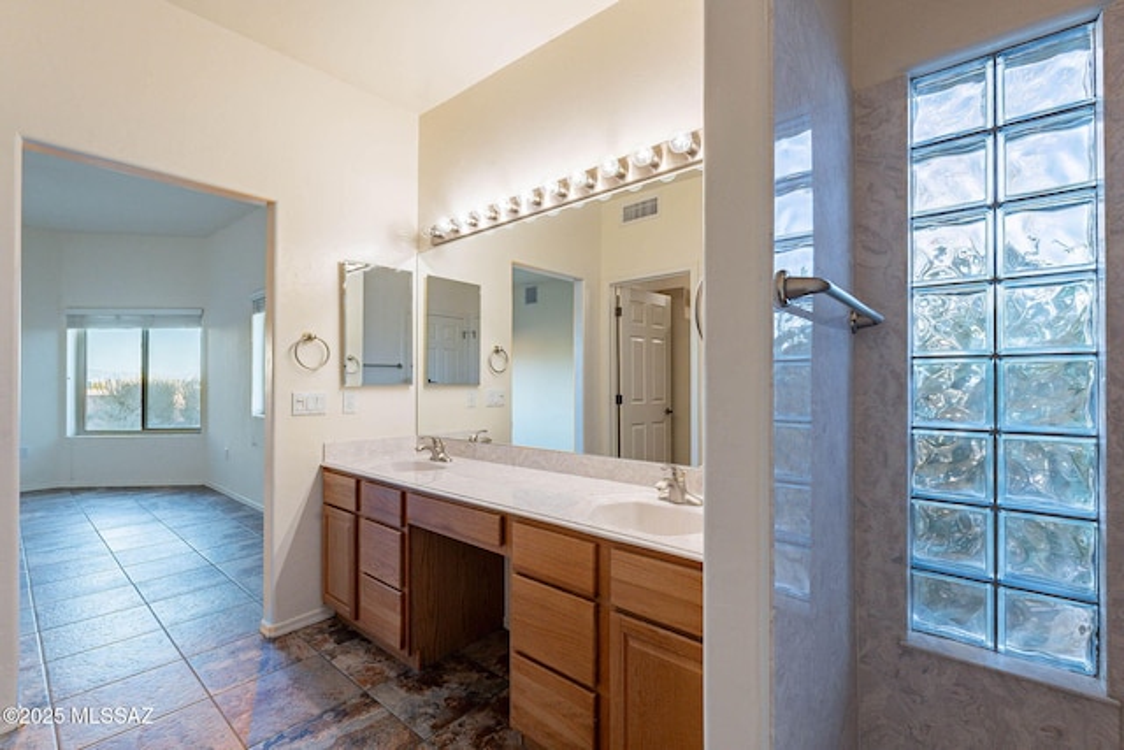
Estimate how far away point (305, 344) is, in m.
2.523
